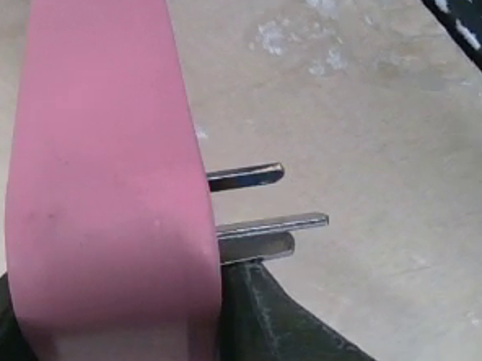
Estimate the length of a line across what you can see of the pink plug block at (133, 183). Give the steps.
Real size ≈ 2.9 cm
Edges: (7, 196), (203, 176)
Size in pixels = √((203 - 7)² + (196 - 176)²) = 197 px
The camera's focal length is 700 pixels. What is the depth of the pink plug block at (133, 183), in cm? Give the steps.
Depth = focal length × real size / size in pixels = 700 × 2.9 / 197 = 10.3 cm
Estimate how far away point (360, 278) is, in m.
0.267
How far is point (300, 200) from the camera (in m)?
0.268
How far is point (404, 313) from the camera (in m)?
0.267
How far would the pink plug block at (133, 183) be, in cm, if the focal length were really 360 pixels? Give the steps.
Depth = focal length × real size / size in pixels = 360 × 2.9 / 197 = 5.3 cm
